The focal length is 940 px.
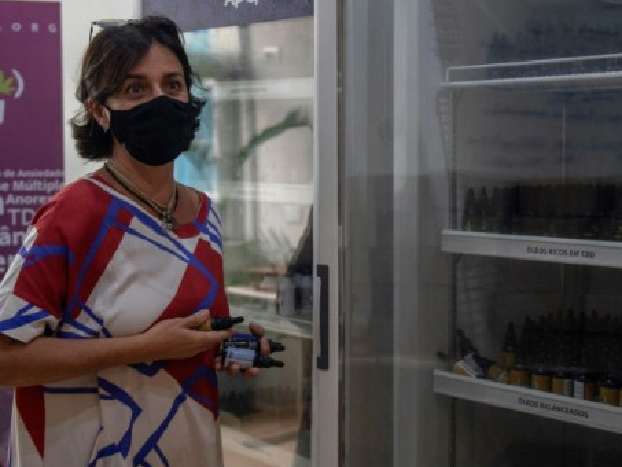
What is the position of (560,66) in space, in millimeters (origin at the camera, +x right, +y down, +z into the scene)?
(540, -360, 2002)

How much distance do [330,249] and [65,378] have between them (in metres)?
0.64

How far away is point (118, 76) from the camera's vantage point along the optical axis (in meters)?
1.96

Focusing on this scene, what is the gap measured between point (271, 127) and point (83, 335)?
1.16m

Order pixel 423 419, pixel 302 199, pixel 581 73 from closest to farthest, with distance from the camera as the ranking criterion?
pixel 581 73 < pixel 423 419 < pixel 302 199

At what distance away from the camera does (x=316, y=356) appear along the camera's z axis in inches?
85.1

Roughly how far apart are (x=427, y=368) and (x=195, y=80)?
3.55 ft

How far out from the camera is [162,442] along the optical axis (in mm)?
1927

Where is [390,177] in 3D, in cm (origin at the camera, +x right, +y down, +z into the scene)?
(19, -13, 225)

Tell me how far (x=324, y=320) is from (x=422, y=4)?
772 mm

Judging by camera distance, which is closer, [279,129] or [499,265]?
[499,265]

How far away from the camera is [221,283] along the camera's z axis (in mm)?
2086

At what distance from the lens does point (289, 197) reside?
2.82 meters

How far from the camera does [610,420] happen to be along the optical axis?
1825 mm

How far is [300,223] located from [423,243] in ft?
2.10

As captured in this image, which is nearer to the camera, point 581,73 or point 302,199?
point 581,73

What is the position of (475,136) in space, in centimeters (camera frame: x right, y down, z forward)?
(40, -23, 224)

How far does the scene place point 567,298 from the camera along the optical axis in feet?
7.10

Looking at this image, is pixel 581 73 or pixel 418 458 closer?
pixel 581 73

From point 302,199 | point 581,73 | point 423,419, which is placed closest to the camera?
point 581,73

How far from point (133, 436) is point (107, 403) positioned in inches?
3.4

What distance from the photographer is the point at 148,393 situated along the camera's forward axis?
1923mm

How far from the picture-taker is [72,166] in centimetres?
440
